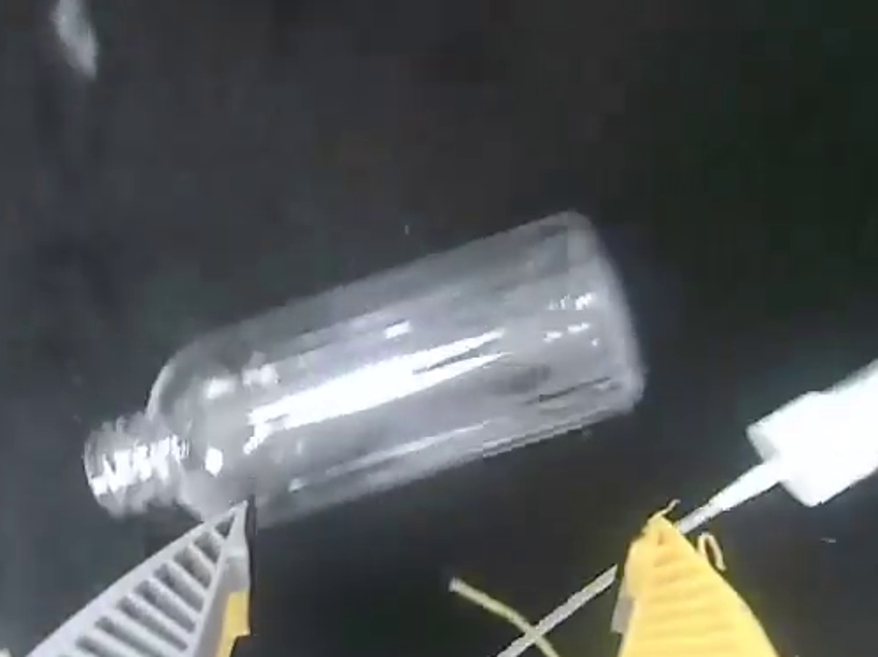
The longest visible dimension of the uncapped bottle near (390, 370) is 14 cm.
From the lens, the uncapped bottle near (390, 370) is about 19 cm away.
